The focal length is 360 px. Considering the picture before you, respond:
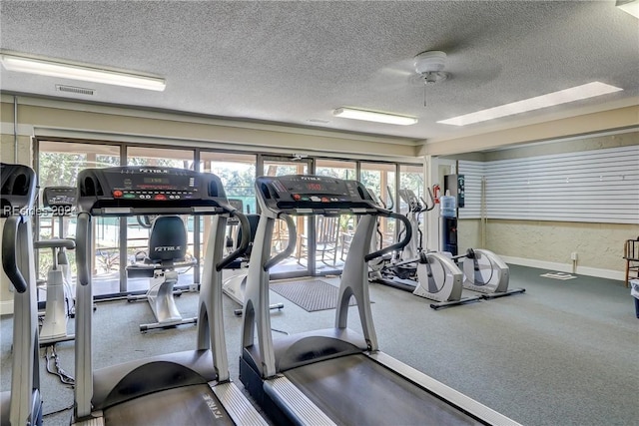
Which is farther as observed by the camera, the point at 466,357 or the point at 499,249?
the point at 499,249

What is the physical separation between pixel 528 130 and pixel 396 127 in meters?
1.93

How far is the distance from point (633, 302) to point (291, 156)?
17.1 feet

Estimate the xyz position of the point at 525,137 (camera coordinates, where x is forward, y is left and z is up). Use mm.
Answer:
(5434, -3091, 1138)

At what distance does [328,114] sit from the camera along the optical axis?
509 centimetres

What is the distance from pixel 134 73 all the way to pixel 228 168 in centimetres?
247

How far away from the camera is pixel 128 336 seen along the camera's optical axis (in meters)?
3.47

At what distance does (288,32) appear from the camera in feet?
8.69

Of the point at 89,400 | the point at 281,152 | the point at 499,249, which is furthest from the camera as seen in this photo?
the point at 499,249

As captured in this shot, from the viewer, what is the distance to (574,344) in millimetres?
3291

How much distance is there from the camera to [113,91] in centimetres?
403

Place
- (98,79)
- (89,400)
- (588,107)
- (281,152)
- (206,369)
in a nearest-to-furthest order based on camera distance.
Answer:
(89,400) → (206,369) → (98,79) → (588,107) → (281,152)

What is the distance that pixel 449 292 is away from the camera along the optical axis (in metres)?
4.53

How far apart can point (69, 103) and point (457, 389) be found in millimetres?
5089

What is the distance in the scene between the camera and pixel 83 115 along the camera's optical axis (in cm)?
450

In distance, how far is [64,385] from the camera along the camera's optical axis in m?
2.56

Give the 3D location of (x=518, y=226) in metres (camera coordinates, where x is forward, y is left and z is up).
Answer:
(7.72, -4.24, -0.30)

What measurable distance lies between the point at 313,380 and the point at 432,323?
2.01 metres

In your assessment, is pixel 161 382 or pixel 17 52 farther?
pixel 17 52

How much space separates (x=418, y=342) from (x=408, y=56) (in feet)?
8.33

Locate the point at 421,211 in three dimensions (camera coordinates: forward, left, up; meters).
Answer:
(5.80, -1.64, 0.03)

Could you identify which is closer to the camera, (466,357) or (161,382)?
(161,382)

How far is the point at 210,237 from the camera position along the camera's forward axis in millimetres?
2461
